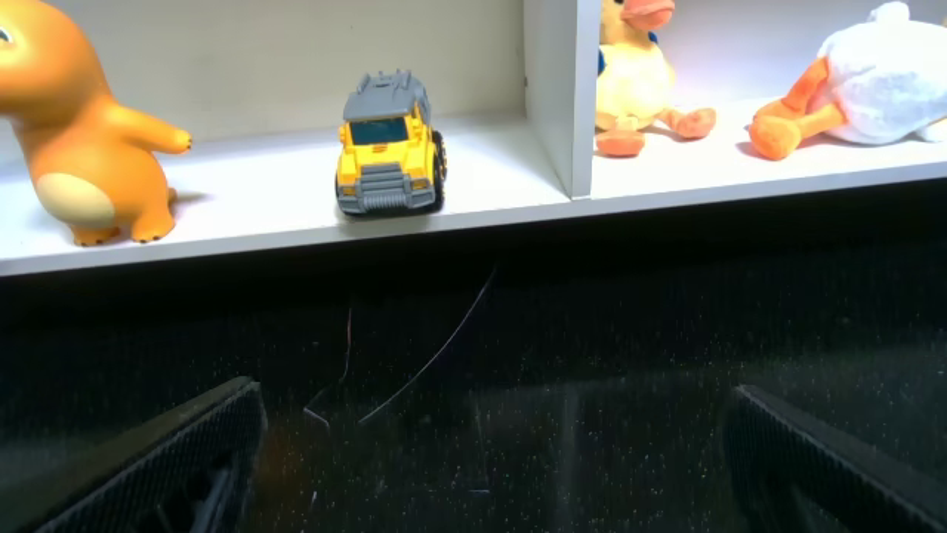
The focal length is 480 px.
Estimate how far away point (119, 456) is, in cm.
7.0
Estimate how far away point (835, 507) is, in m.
0.067
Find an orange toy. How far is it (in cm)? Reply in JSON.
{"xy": [91, 139], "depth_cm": 26.8}
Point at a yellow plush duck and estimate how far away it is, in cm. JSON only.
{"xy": [637, 76], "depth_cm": 33.3}
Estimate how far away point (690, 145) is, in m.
0.335
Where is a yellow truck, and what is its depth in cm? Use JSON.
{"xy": [392, 160], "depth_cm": 24.7}
